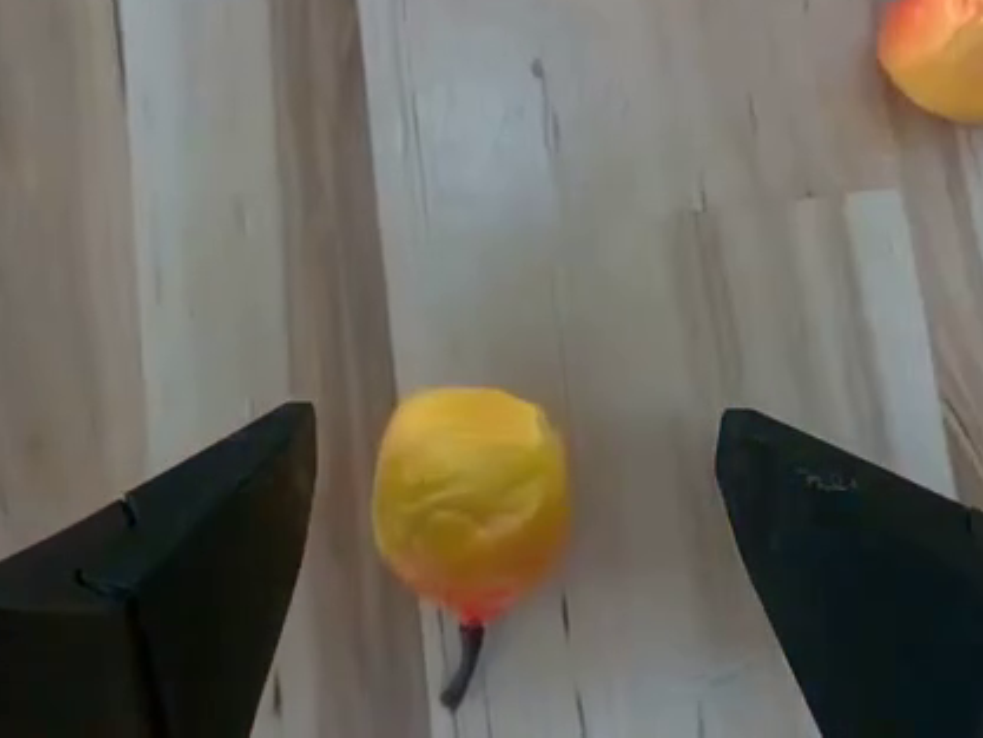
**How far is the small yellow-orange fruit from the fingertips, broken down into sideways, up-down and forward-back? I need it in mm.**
Left: 7 mm; down: 2 mm; back: 9 mm.

